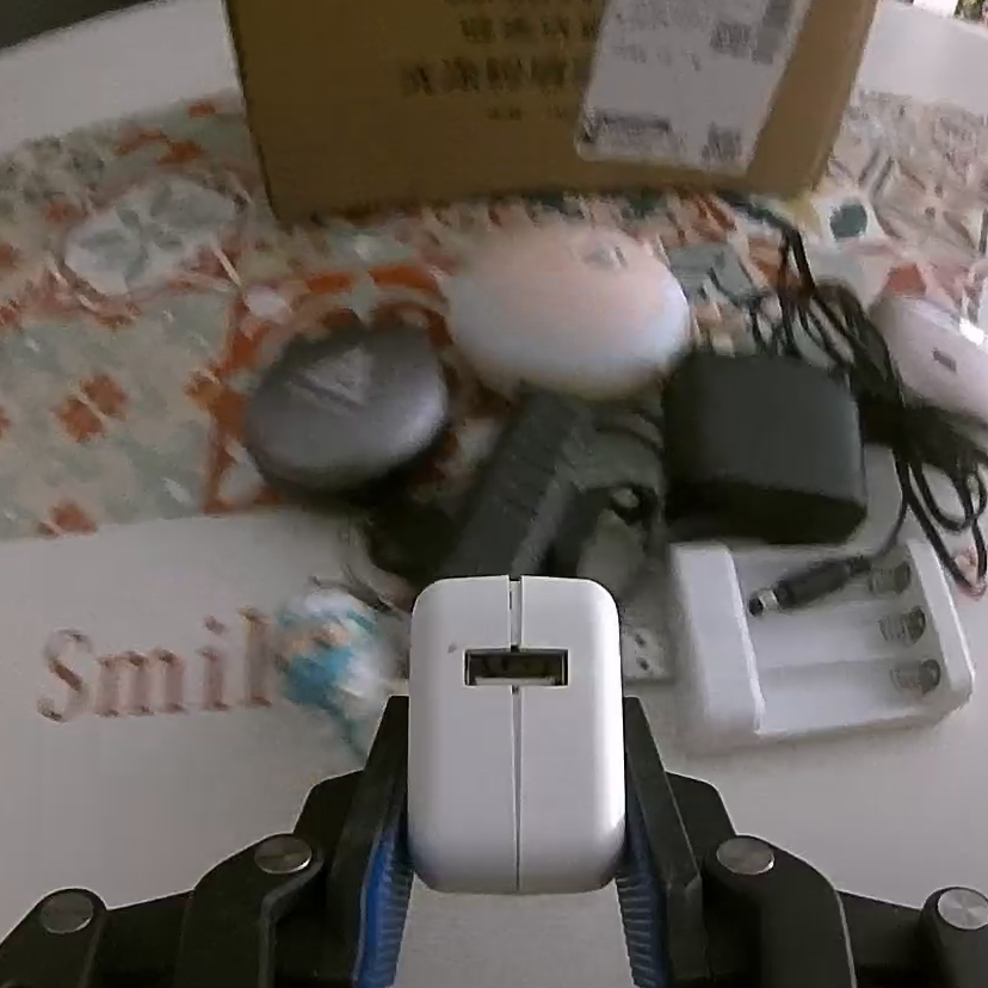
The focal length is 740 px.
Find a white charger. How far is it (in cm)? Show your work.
Location: (517, 745)
Edges: (409, 735), (622, 735)
Size in pixels = 622 - 409 = 213 px
Physical size ~ 2.7 cm
Depth = focal length * physical size / size in pixels = 740 * 2.7 / 213 = 9.4 cm
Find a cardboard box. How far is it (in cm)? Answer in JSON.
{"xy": [463, 6], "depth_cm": 19.4}
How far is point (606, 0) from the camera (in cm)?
19.8
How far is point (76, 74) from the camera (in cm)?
39.1
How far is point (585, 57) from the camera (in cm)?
21.7
